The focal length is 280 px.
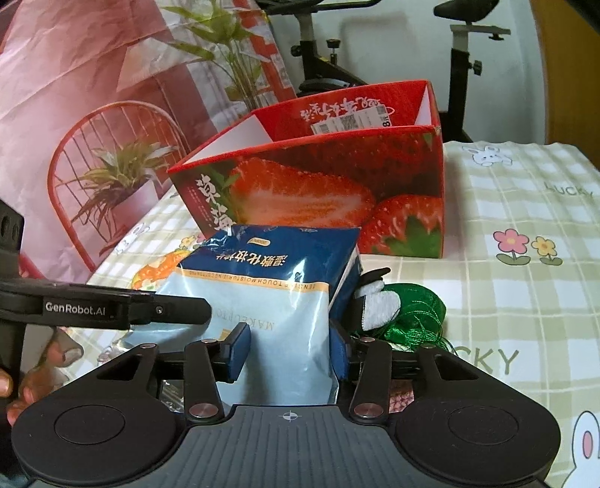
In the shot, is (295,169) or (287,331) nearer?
(287,331)

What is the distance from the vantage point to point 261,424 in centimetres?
5.3

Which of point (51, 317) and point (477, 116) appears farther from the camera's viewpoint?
point (477, 116)

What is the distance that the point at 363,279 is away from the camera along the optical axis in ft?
0.562

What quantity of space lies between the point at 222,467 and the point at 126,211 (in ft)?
2.503

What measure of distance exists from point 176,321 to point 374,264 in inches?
7.60

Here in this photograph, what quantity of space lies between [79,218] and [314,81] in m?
0.993

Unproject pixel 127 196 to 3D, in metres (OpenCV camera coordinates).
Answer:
(-0.428, -0.178, 0.645)

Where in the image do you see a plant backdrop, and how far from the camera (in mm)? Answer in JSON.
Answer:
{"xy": [124, 113], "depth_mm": 566}

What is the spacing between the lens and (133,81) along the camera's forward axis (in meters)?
0.550

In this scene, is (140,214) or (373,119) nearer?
(373,119)

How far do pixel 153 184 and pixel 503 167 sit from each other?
79.8 cm

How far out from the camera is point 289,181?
0.256 metres

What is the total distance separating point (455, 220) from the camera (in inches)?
10.69

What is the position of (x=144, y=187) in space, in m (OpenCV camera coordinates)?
(-0.391, -0.207, 0.675)

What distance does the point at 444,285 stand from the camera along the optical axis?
0.723 ft

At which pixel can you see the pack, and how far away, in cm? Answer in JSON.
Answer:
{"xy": [270, 300], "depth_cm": 14.8}

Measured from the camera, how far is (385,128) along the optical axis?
0.181 meters

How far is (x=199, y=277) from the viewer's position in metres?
0.182
